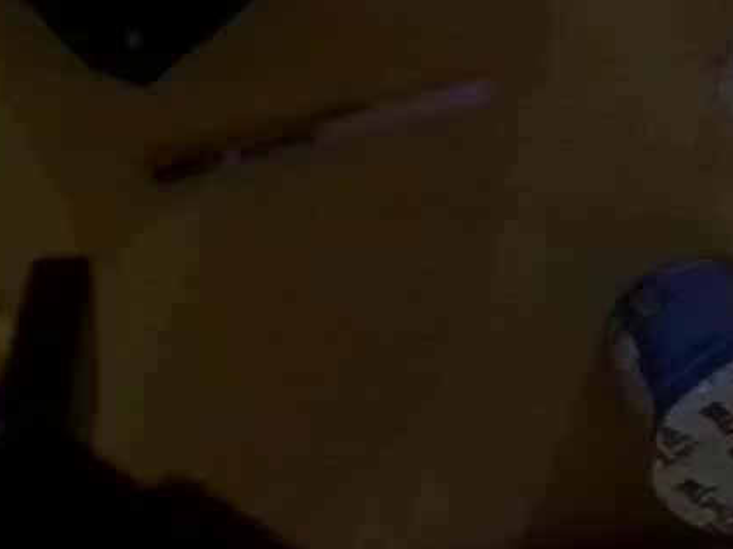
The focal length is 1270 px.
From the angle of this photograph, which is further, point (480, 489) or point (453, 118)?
point (480, 489)

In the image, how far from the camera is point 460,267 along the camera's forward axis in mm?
565

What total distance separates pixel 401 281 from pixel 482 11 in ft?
0.41

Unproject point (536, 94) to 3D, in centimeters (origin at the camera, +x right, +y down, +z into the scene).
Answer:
(6.8, -7.4, 52.7)

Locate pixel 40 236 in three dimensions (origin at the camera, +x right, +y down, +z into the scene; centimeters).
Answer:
(-13.5, -1.5, 51.5)

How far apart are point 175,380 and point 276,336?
49 millimetres

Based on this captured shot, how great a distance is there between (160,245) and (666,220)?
0.22 m

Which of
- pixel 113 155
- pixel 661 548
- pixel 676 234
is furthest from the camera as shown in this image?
pixel 661 548

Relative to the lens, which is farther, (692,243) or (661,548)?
(661,548)

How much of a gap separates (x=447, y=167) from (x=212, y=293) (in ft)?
0.37

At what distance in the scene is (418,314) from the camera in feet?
1.88

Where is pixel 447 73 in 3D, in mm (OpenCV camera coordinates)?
(32, -81, 515)

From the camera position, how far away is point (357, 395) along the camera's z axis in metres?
0.59

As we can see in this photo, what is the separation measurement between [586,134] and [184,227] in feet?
0.56

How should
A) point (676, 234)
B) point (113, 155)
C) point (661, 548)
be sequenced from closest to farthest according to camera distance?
point (113, 155) → point (676, 234) → point (661, 548)

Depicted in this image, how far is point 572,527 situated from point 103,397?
0.811 feet

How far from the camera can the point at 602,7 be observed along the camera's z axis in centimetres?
51.4

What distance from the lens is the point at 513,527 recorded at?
0.65 metres

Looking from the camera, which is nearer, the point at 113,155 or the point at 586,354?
the point at 113,155

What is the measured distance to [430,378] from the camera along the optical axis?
0.59m

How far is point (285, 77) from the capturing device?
501mm

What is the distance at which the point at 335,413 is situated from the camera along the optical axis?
0.59 m

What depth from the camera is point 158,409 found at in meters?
0.57
